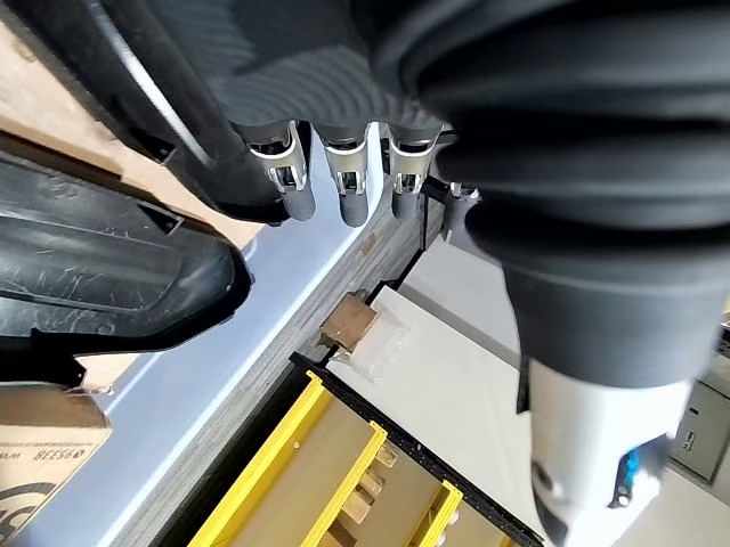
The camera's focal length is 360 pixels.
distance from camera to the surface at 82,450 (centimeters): 29.4
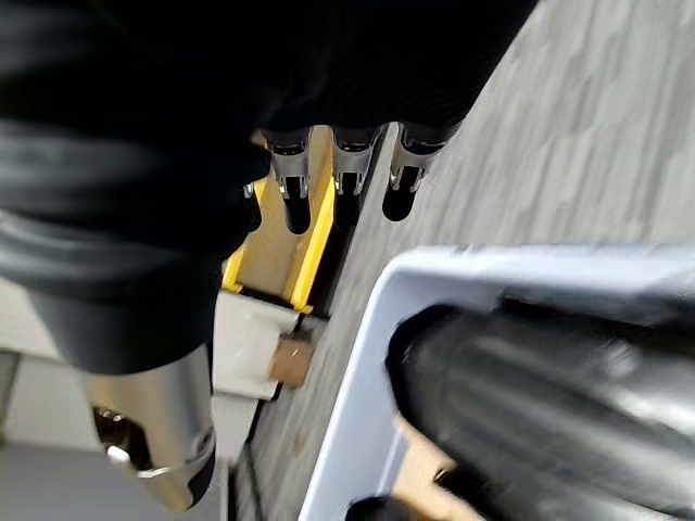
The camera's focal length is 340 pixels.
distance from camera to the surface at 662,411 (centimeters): 23.0
